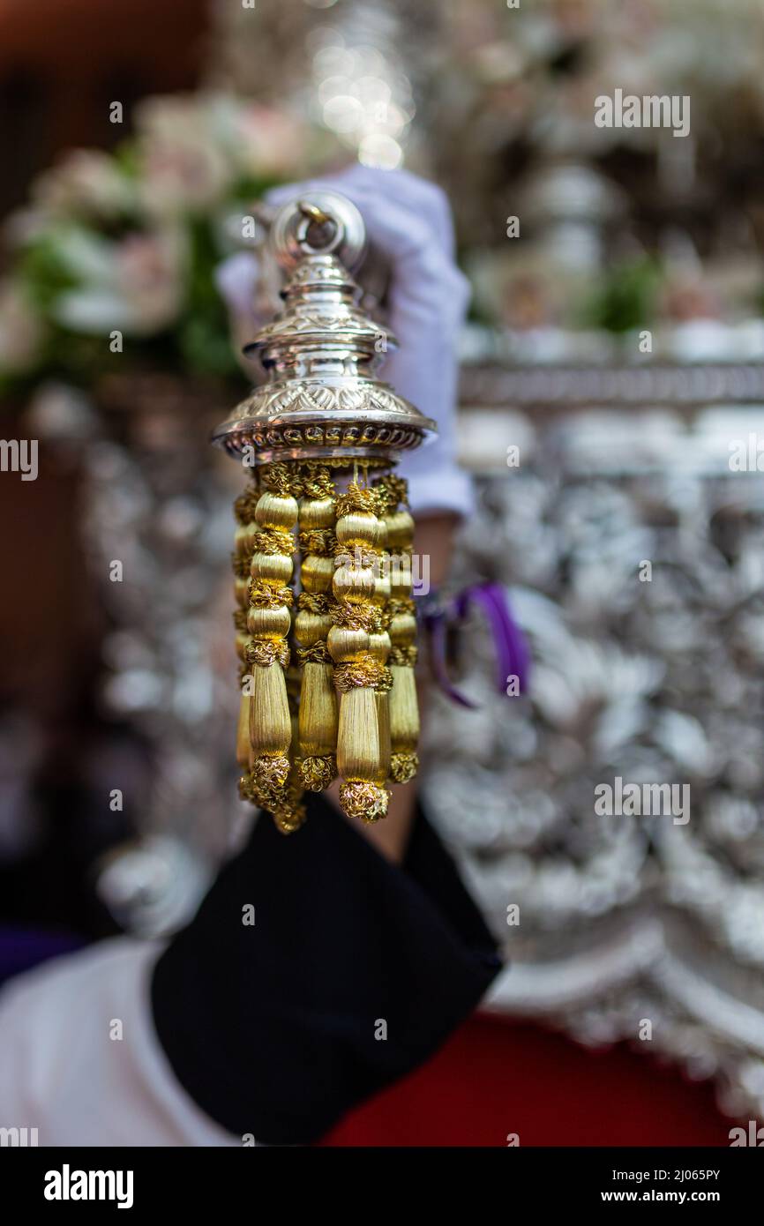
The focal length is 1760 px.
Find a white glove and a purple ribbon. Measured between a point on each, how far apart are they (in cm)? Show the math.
White glove: pixel (411, 311), depth ≈ 69.1 cm
Purple ribbon: pixel (499, 631), depth ≈ 71.4 cm
Difference in the image plane ≈ 13.1 cm
Depth difference = 71.4 - 69.1 = 2.3 cm
Straight-line distance = √(difference in the image plane² + depth difference²) = √(13.1² + 2.3²) = 13.3 cm
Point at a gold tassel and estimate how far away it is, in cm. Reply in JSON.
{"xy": [270, 638], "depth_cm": 56.9}
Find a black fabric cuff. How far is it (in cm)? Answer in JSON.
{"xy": [317, 975], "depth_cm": 69.6}
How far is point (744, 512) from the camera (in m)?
0.920
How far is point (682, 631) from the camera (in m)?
0.917
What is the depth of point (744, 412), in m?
0.950
